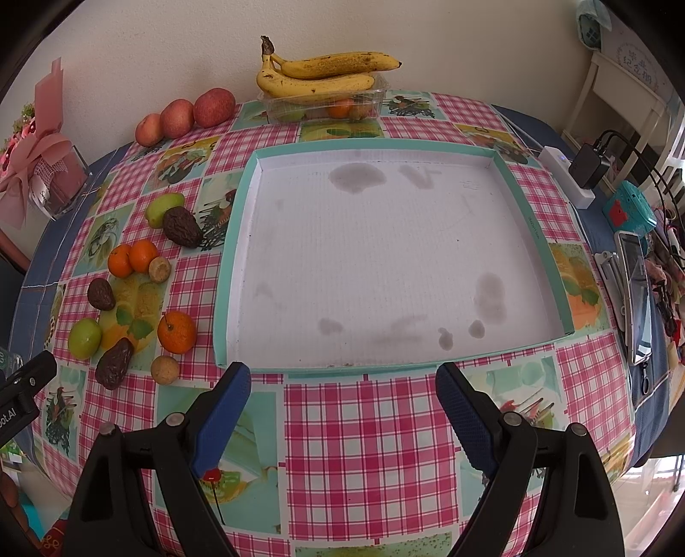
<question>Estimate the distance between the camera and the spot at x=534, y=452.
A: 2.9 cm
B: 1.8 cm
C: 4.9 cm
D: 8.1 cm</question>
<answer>C</answer>
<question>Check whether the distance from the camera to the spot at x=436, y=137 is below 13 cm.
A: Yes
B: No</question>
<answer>B</answer>
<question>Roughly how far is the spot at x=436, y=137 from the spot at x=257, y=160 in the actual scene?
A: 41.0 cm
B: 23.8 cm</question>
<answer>B</answer>
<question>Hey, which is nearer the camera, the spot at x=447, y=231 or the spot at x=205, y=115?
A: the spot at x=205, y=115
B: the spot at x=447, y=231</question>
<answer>B</answer>
